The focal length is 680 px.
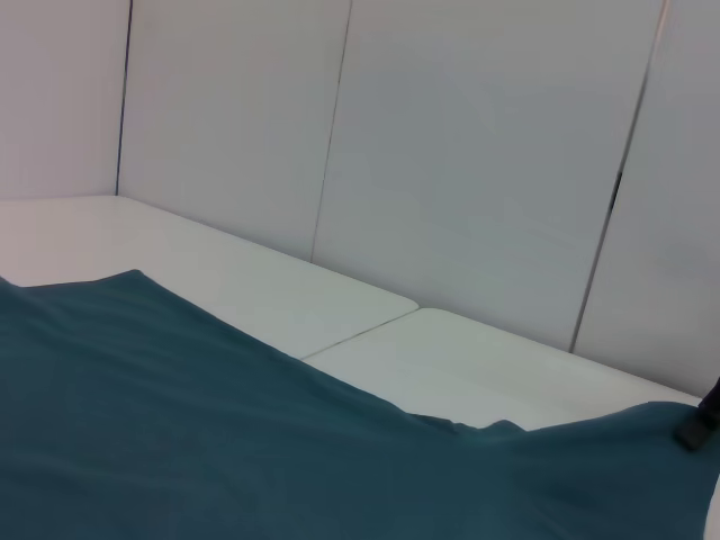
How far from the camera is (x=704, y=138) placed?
0.72 metres

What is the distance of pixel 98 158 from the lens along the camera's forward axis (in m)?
1.08

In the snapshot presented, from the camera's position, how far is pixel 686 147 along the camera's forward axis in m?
0.73

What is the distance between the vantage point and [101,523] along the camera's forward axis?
1.238 feet

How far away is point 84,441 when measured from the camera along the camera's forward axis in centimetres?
44.8

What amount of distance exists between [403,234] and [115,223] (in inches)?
16.07

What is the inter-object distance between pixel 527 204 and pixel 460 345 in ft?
0.64

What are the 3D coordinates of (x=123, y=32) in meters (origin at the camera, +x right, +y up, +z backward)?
(-0.348, 0.368, -1.051)

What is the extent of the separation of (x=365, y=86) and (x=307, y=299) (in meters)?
0.30

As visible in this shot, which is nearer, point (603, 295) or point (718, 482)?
point (718, 482)

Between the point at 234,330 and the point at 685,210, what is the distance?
49.0 cm

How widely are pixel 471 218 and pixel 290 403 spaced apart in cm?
40.2

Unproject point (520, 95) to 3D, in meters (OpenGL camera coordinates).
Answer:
(0.195, 0.209, -0.803)

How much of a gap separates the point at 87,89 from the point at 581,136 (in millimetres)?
708

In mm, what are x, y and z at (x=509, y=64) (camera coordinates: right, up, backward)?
(182, 245, -804)

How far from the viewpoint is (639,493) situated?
0.51m

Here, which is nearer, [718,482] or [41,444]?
[41,444]

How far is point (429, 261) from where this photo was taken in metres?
0.89

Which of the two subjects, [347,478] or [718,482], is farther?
[718,482]

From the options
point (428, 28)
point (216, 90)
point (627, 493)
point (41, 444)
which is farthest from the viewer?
point (216, 90)

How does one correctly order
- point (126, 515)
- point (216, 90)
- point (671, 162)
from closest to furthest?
point (126, 515) → point (671, 162) → point (216, 90)

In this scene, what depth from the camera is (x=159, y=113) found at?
3.492 ft

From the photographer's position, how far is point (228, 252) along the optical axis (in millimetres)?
937
